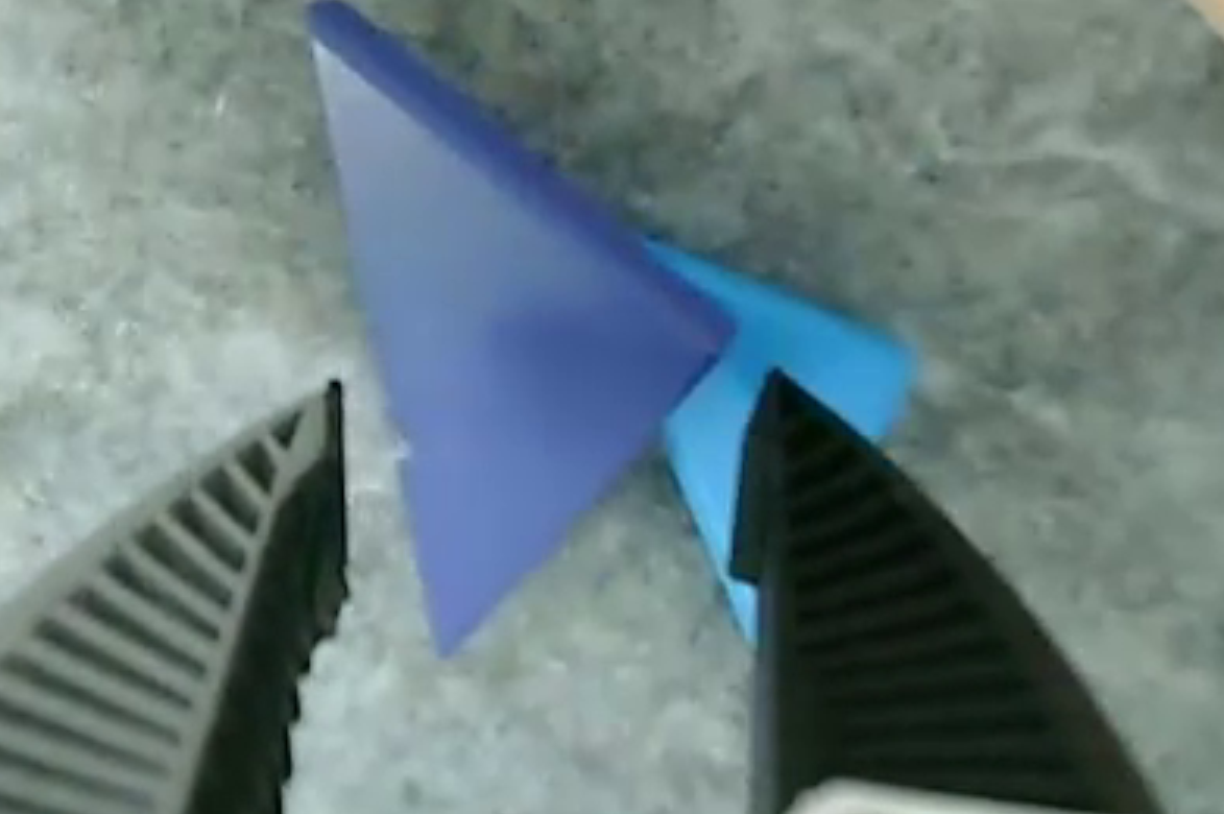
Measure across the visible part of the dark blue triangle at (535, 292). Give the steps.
Physical span ≈ 2.8 cm
Edge pixels: (371, 329), (658, 266)
Span in the image = √((658 − 371)² + (329 − 266)²) = 294 px
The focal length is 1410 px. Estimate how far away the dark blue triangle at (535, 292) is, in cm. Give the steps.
Depth = focal length × physical span ÷ span in the image = 1410 × 2.8 ÷ 294 = 13.4 cm
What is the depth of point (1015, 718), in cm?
8.5
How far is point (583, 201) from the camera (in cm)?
13.6
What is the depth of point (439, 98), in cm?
13.2
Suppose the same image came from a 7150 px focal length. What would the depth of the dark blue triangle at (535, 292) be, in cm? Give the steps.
Depth = focal length × physical span ÷ span in the image = 7150 × 2.8 ÷ 294 = 68.1 cm
